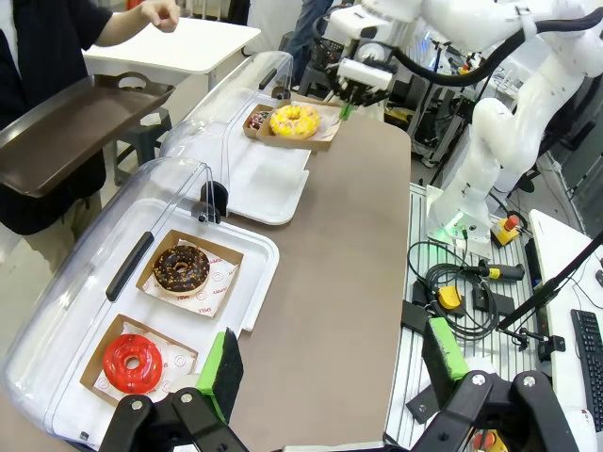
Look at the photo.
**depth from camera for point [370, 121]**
It's 1004 millimeters away.

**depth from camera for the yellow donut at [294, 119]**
It's 628 millimeters away.

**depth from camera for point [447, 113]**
It's 2384 millimeters away.

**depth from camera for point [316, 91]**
It's 2447 millimeters away.

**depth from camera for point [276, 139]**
It's 606 millimeters away.

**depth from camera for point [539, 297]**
It's 582 millimeters away.

